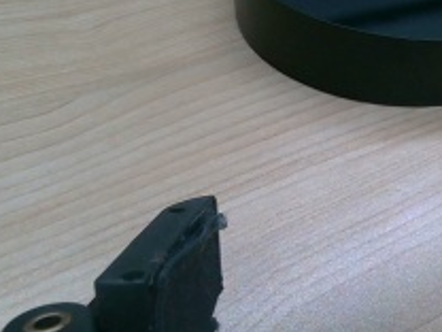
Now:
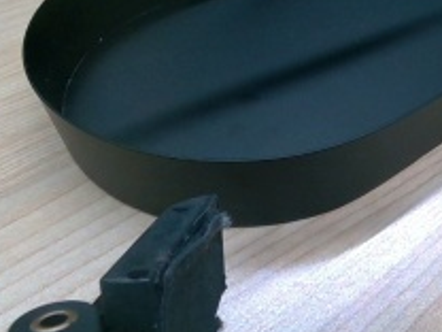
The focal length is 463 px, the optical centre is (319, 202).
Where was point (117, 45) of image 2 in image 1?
out of view
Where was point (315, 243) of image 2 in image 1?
out of view
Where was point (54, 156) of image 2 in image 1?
[233, 41]
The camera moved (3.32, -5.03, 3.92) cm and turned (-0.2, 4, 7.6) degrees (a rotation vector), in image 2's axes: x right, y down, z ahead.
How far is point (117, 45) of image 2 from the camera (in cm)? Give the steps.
Match in image 1: out of view, so can't triangulate
Depth by eye ≈ 20.5 cm
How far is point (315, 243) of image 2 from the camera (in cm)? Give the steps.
Match in image 1: out of view, so can't triangulate
Depth by eye ≈ 14.7 cm
